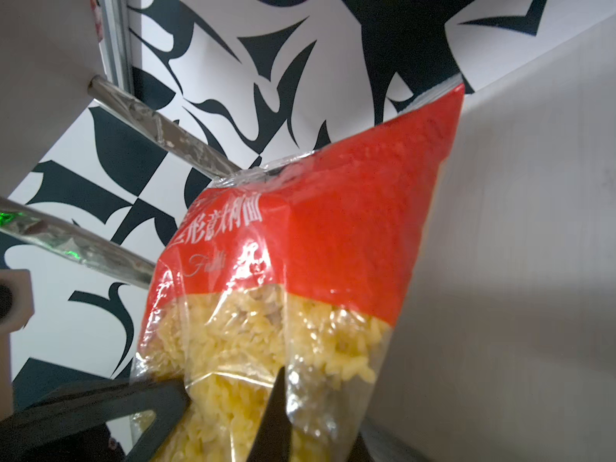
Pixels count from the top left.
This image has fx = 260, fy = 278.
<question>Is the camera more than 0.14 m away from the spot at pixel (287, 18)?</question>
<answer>yes</answer>
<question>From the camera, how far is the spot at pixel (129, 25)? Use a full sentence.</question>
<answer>Along the camera's viewing axis, the spot at pixel (129, 25) is 0.417 m out.</answer>
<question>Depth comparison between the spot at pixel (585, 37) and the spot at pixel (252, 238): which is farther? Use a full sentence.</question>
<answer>Measured from the camera, the farther of the spot at pixel (585, 37) and the spot at pixel (252, 238) is the spot at pixel (585, 37).</answer>
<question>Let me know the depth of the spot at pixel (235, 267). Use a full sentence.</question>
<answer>The spot at pixel (235, 267) is at a depth of 0.117 m.</answer>
